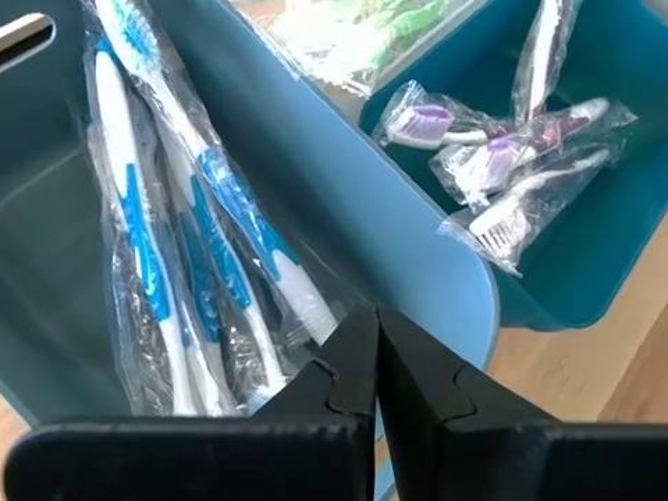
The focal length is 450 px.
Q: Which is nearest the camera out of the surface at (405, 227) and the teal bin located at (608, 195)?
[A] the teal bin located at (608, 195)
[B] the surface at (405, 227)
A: B
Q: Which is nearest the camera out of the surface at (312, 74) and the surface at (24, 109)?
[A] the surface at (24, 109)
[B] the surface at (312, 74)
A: B
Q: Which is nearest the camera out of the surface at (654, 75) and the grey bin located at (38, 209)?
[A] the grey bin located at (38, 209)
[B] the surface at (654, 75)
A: A
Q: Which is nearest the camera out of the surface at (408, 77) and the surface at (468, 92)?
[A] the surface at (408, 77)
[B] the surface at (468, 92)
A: A
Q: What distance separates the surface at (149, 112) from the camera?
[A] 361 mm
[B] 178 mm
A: B
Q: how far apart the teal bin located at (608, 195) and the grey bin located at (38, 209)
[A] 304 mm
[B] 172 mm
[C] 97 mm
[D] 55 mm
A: A
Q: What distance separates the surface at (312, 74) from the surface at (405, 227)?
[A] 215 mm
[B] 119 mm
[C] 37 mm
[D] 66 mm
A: D
